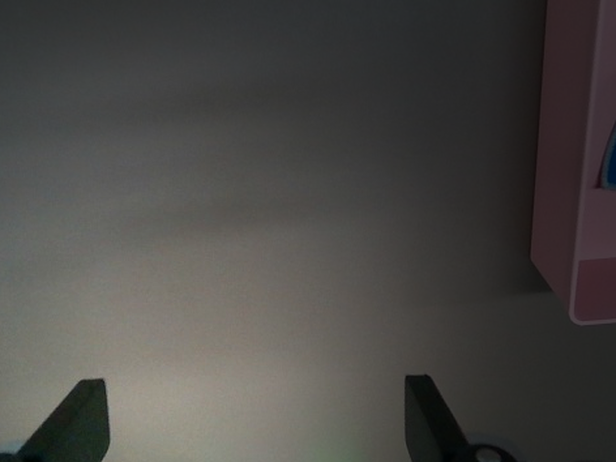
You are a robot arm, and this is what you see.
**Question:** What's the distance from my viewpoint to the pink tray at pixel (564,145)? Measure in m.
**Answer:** Approx. 0.433 metres.

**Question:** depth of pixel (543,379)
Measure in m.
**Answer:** Approx. 0.603 metres.

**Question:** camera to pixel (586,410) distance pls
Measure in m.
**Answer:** Approx. 0.623 metres.

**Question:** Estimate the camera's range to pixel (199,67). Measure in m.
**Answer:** Approx. 0.455 metres.

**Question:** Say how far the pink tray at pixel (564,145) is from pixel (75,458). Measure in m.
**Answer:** Approx. 0.433 metres.

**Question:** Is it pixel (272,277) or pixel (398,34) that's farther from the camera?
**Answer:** Pixel (272,277).

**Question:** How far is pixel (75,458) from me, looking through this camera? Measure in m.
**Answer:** Approx. 0.128 metres.

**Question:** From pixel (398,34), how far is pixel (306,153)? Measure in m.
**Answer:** Approx. 0.138 metres.

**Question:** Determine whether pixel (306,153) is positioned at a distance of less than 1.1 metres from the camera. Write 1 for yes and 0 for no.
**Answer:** 1

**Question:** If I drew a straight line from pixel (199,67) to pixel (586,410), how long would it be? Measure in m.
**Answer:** Approx. 0.591 metres.

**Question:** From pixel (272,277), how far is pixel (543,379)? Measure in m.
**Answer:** Approx. 0.340 metres.

